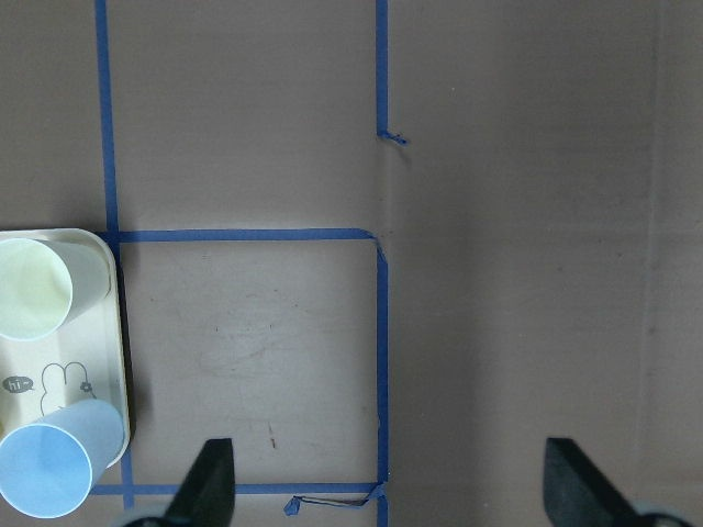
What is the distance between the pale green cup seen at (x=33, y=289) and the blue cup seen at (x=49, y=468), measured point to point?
around 15.8 centimeters

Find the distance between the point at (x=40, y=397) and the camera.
around 47.3 centimeters

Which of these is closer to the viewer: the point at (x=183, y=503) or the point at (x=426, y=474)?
the point at (x=183, y=503)

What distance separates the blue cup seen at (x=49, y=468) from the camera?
around 43.9 centimeters

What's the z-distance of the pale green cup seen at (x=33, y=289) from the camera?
around 45.8 centimeters

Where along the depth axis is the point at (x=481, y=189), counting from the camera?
around 44.8 centimeters

